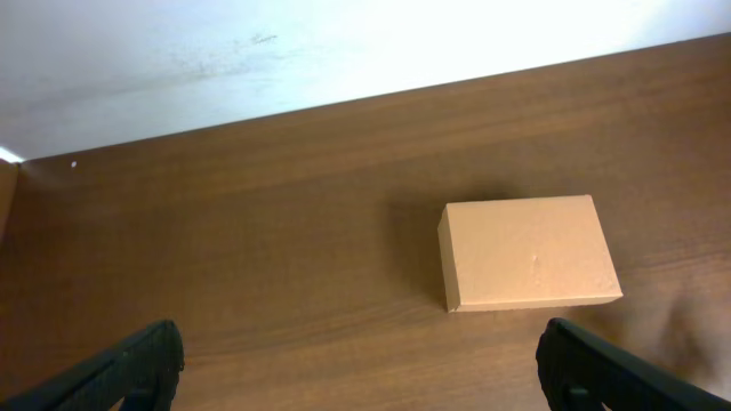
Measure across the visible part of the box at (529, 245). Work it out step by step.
Real size: about 14.2 cm
Edges: (526, 199), (533, 307)
Size in pixels = sqrt((533 - 526)^2 + (307 - 199)^2) = 108 px
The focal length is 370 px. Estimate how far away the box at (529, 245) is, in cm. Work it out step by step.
Depth = focal length * real size / size in pixels = 370 * 14.2 / 108 = 48.6 cm
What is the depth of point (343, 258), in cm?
58.5
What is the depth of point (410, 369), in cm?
51.7
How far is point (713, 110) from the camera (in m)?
0.669
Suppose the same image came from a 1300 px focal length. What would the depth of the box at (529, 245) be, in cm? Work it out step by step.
Depth = focal length * real size / size in pixels = 1300 * 14.2 / 108 = 170.9 cm
